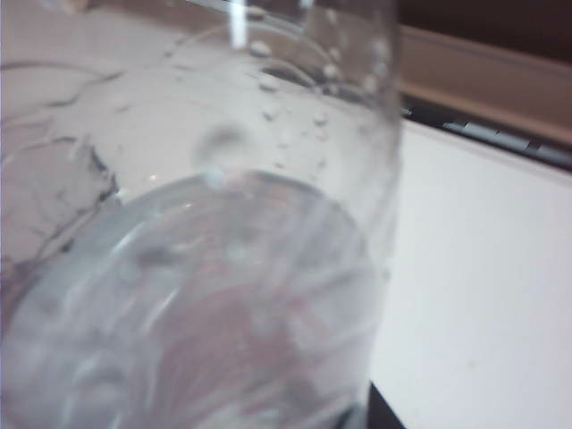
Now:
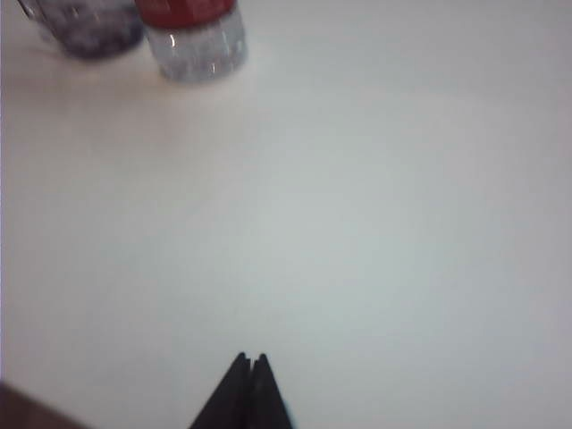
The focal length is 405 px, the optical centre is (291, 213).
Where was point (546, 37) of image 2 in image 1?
out of view
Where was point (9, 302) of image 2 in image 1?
out of view
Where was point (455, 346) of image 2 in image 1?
out of view
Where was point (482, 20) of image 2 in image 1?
out of view
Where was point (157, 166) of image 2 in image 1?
out of view
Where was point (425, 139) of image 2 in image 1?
out of view
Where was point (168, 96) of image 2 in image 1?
out of view
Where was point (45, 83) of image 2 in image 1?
out of view
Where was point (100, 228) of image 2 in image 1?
out of view
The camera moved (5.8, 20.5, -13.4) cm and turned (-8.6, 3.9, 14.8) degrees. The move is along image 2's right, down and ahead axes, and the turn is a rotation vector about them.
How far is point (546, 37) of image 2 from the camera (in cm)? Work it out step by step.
In image 1: out of view, so can't triangulate
Depth by eye ≈ 26.8 cm
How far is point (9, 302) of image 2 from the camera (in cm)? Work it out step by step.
In image 1: out of view, so can't triangulate
Depth by eye ≈ 17.9 cm
